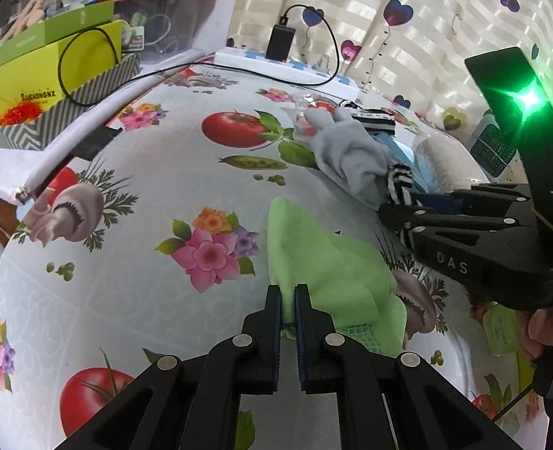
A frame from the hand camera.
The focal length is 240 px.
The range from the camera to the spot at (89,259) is 112 millimetres.
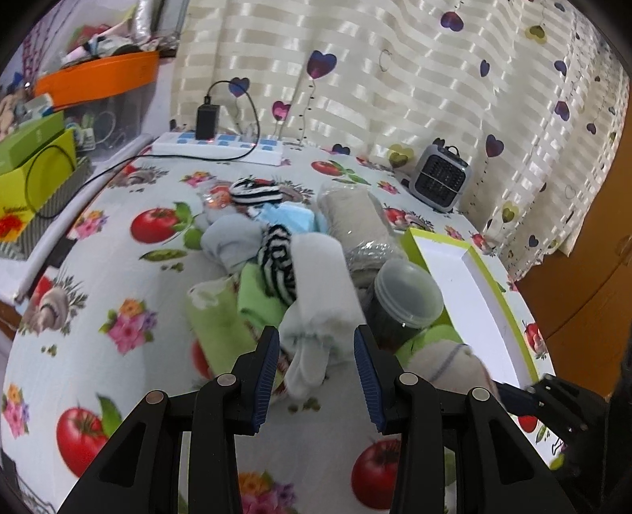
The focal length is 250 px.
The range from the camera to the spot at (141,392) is 131 millimetres.
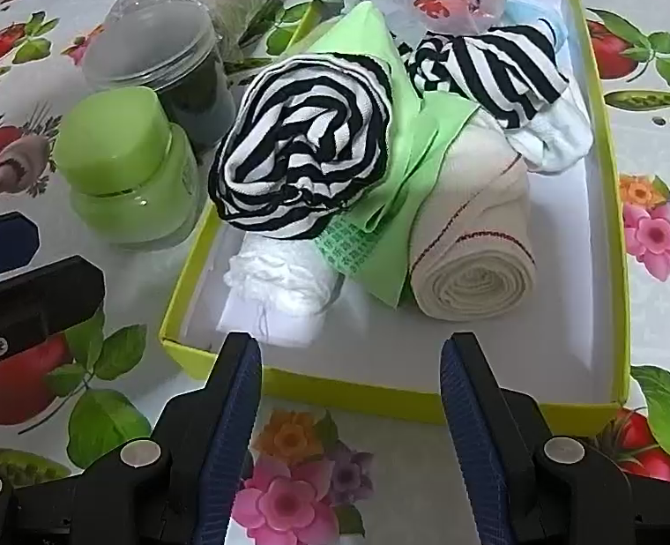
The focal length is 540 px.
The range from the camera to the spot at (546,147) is 204 millimetres.
